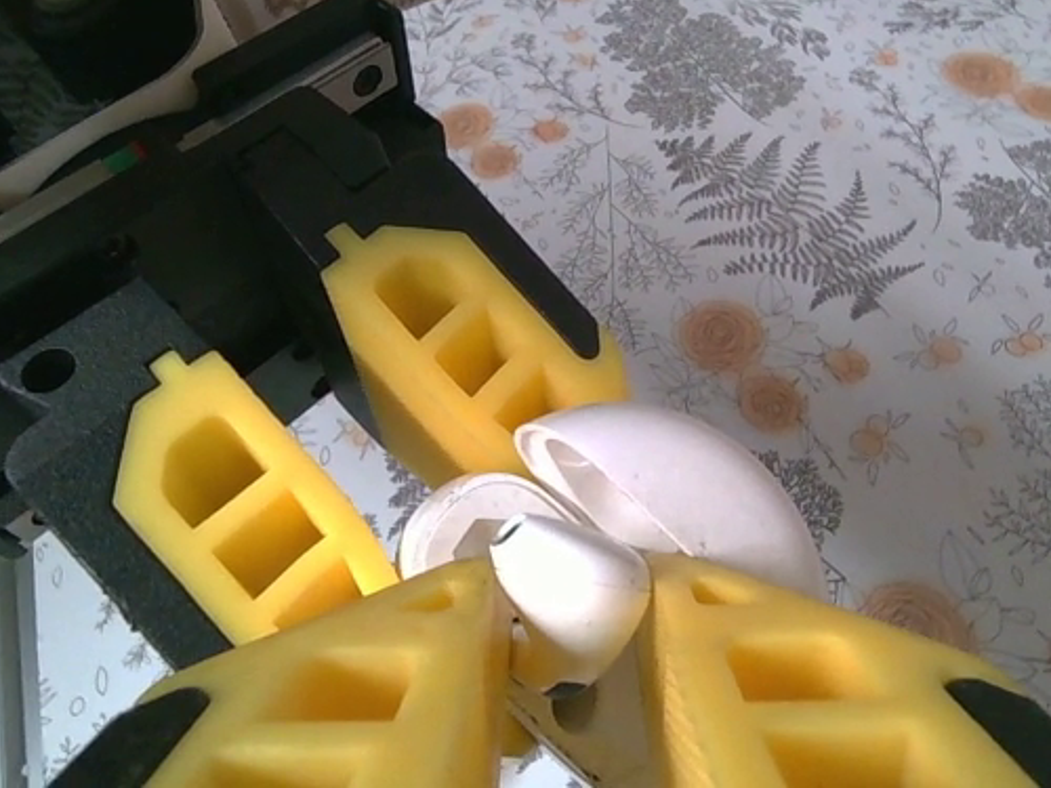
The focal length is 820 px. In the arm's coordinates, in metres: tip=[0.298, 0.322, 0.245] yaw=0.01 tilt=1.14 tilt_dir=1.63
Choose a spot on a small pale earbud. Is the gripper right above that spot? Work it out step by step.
Small pale earbud: pixel (576, 587)
Spot straight below the gripper: (571, 595)
Error right in the image ≈ 0.002 m
Error up in the image ≈ -0.005 m
Image right, in the arm's axes = (cos(yaw), sin(yaw)) = (cos(0.01), sin(0.01)) = (1.000, 0.010)
Image up, in the arm's axes = (-sin(yaw), cos(yaw)) = (-0.010, 1.000)
Move = error right × image right + error up × image up = 0.002 × (1.000, 0.010) + (-0.005) × (-0.010, 1.000) = (0.002, -0.005) m
Goal = tip + move = (0.298, 0.322) + (0.002, -0.005) = (0.300, 0.317) m
Length of the move = √(0.002² + (-0.005)²) = 0.005 m
Lined up (within 0.02 m)? 0.005 < 0.02, so yes
